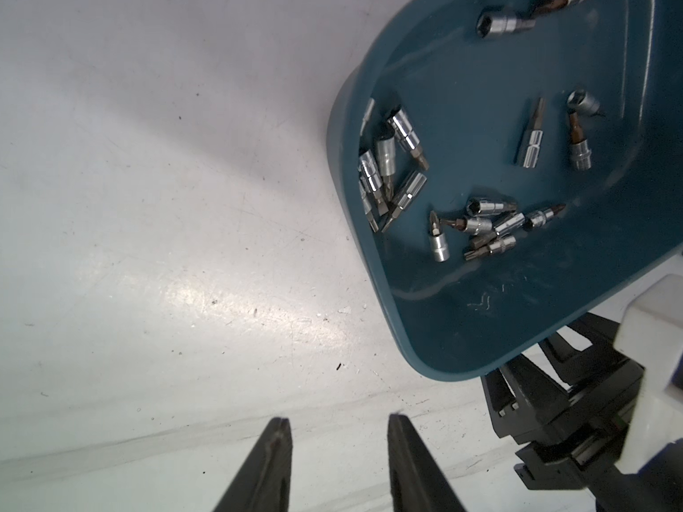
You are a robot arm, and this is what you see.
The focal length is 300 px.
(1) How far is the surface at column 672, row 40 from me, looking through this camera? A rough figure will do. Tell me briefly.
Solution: 20 cm, roughly.
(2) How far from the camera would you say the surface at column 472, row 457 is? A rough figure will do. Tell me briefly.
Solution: Looks like 35 cm.
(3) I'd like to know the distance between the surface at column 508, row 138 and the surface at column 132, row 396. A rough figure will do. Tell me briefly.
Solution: ~28 cm
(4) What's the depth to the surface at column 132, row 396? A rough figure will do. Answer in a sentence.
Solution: Its depth is about 17 cm.
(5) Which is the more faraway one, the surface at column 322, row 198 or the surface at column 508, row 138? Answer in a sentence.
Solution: The surface at column 508, row 138 is further away.
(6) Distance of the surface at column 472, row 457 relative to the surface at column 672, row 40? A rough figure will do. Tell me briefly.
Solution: Estimated: 38 cm.
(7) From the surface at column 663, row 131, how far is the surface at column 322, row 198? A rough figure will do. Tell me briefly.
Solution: Just about 24 cm.
